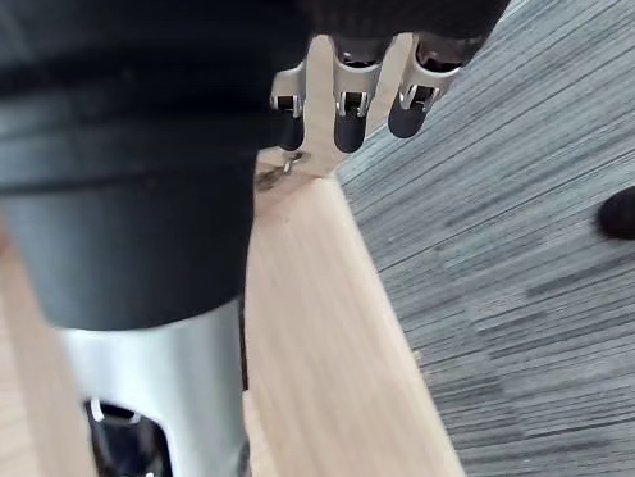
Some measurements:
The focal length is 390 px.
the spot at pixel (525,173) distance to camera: 0.58m
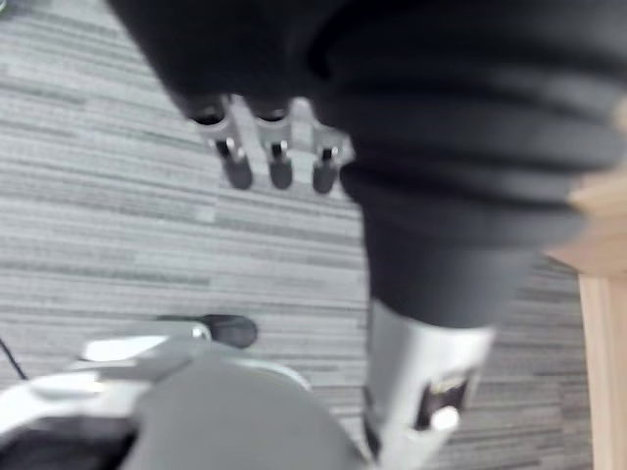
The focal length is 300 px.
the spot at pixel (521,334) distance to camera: 0.77m
